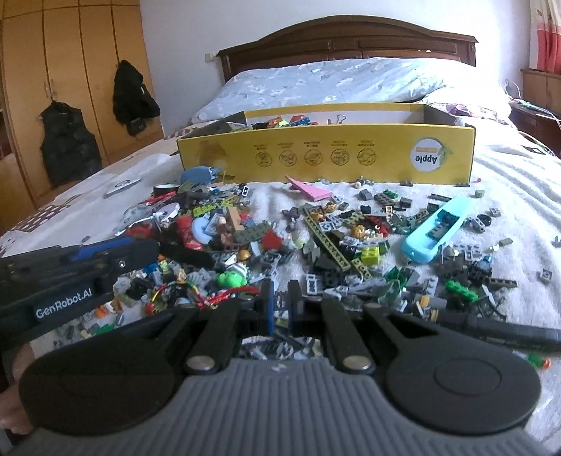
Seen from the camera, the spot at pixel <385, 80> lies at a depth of 1.178 metres.
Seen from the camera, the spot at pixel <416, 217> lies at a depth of 0.281 metres.
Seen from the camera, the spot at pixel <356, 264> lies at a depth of 0.230 metres.
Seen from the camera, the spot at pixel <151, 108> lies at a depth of 2.175 metres.
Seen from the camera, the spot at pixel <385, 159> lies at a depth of 0.368 metres.
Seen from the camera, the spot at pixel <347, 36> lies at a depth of 1.596 metres.
